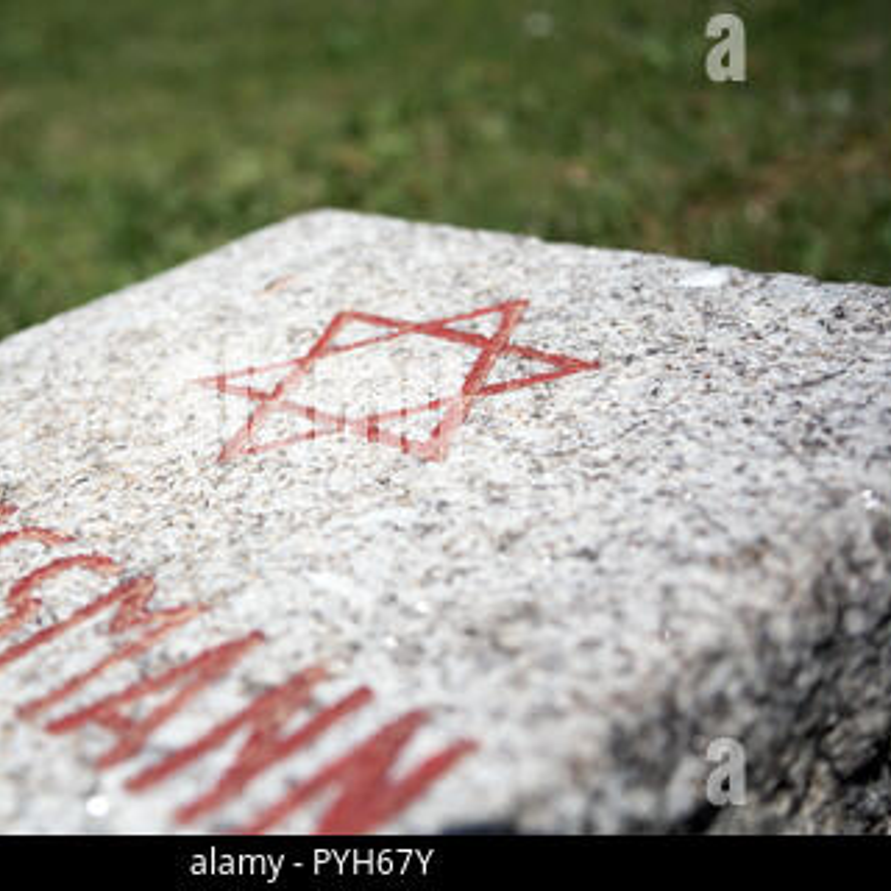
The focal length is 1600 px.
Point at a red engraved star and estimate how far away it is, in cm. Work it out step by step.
Position in the image: (380, 419)
Edge pixels: (196, 382), (597, 363)
Apparent span = √((597 − 196)² + (382 − 363)²) = 401 px
Actual span ≈ 9.0 cm
Depth = focal length × actual span ÷ apparent span = 1600 × 9.0 ÷ 401 = 35.9 cm
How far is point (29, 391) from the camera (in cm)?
40.7
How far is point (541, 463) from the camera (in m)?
0.32
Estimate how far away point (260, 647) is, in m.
0.29
